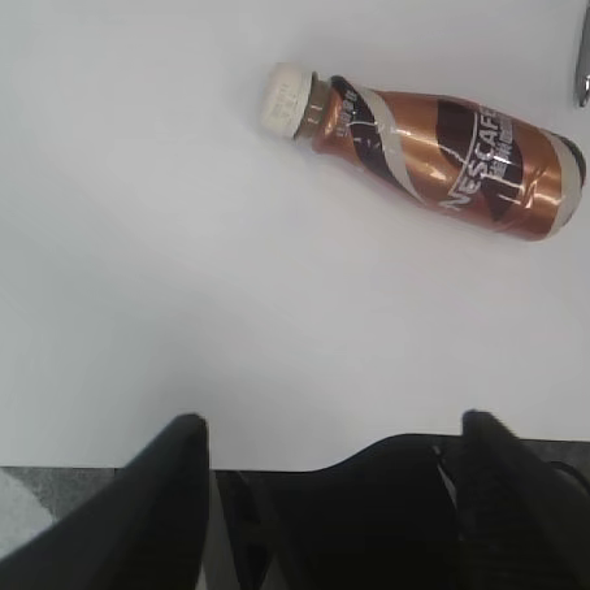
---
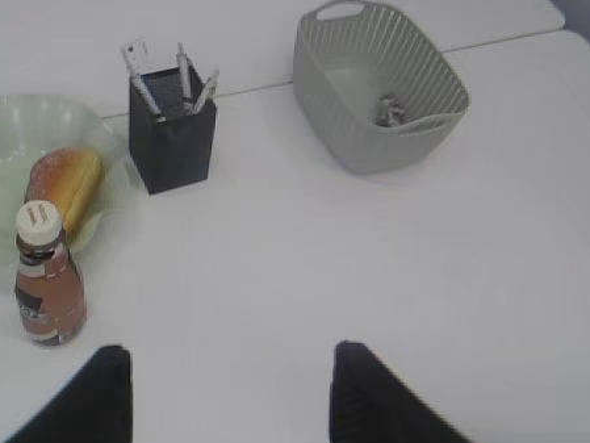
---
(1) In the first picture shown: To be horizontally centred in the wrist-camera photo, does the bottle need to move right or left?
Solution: Left.
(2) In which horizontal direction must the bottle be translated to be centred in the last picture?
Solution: Right.
